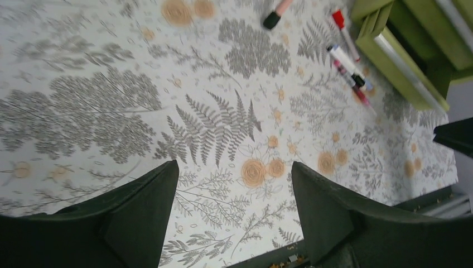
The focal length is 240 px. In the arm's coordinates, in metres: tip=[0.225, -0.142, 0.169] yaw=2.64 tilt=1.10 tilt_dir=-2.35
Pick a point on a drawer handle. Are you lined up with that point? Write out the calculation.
Drawer handle: pixel (385, 46)
Spot straight below the gripper: (172, 169)
Error right in the picture ≈ 0.338 m
Error up in the picture ≈ 0.217 m
Picture right, in the arm's axes = (cos(yaw), sin(yaw)) = (cos(2.64), sin(2.64)) = (-0.877, 0.481)
Picture up, in the arm's axes = (-sin(yaw), cos(yaw)) = (-0.481, -0.877)
Move = error right × picture right + error up × picture up = 0.338 × (-0.877, 0.481) + 0.217 × (-0.481, -0.877) = (-0.401, -0.028) m
Goal = tip + move = (0.225, -0.142) + (-0.401, -0.028) = (-0.176, -0.170) m
Distance to move = √((-0.401)² + (-0.028)²) = 0.402 m
Lined up (within 0.02 m)? 0.402 ≥ 0.02, so no
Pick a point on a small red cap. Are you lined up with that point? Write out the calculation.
Small red cap: pixel (337, 16)
Spot straight below the gripper: (172, 169)
Error right in the picture ≈ 0.291 m
Error up in the picture ≈ 0.293 m
Picture right, in the arm's axes = (cos(yaw), sin(yaw)) = (cos(2.64), sin(2.64)) = (-0.877, 0.481)
Picture up, in the arm's axes = (-sin(yaw), cos(yaw)) = (-0.481, -0.877)
Move = error right × picture right + error up × picture up = 0.291 × (-0.877, 0.481) + 0.293 × (-0.481, -0.877) = (-0.396, -0.117) m
Goal = tip + move = (0.225, -0.142) + (-0.396, -0.117) = (-0.171, -0.259) m
Distance to move = √((-0.396)² + (-0.117)²) = 0.413 m
Lined up (within 0.02 m)? 0.413 ≥ 0.02, so no
